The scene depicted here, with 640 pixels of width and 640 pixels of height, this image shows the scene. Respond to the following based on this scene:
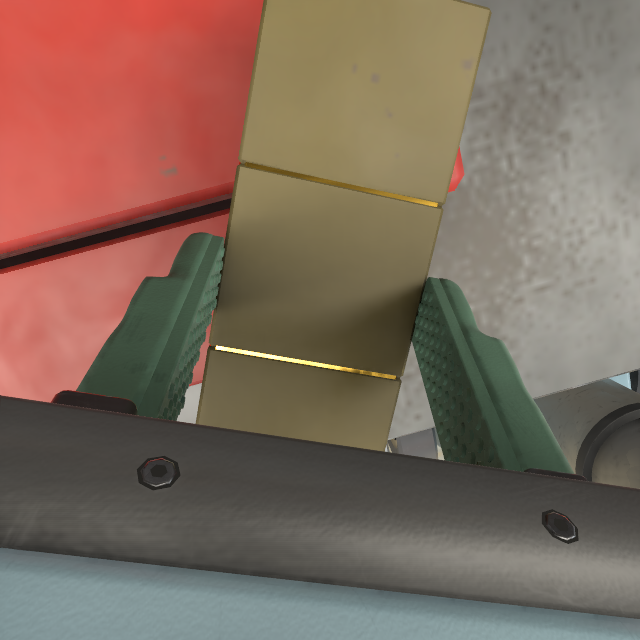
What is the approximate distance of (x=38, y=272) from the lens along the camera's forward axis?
0.21 meters

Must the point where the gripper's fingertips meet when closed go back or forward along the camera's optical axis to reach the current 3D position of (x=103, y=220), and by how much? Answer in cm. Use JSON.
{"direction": "forward", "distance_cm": 5.5}

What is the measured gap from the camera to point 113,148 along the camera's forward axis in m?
0.20

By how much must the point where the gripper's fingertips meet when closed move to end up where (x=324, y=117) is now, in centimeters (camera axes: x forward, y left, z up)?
(-1.5, -0.1, 4.5)

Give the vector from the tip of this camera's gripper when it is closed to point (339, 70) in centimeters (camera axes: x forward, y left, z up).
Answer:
(-1.7, -0.5, 5.7)

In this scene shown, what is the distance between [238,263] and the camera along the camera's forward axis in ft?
0.47

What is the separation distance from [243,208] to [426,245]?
0.178 feet

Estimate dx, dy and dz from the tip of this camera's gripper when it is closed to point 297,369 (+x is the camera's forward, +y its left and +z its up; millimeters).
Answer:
(0, 7, -26)

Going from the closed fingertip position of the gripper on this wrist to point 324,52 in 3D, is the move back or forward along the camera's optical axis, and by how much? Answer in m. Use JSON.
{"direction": "back", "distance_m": 0.018}

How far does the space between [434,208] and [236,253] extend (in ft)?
0.19

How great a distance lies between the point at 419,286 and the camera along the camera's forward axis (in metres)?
0.15

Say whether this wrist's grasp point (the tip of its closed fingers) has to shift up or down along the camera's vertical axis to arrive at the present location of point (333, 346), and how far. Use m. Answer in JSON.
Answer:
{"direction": "down", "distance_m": 0.019}

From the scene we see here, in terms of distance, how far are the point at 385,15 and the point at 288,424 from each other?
0.12 m

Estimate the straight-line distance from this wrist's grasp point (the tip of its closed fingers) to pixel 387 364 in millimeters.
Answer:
32

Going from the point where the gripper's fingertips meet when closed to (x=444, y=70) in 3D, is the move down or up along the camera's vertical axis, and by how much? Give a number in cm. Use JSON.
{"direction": "up", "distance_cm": 5.8}

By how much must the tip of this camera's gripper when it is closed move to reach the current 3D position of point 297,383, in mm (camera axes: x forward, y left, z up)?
(1, 7, -30)

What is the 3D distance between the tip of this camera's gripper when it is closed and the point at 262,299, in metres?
0.02

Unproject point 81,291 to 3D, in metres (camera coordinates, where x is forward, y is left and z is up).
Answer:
(0.212, 0.101, 0.012)

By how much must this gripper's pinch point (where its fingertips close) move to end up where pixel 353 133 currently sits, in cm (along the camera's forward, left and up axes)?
(-1.3, -0.9, 4.1)

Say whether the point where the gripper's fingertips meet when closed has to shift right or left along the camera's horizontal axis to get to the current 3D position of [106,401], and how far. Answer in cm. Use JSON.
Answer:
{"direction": "left", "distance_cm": 3.4}
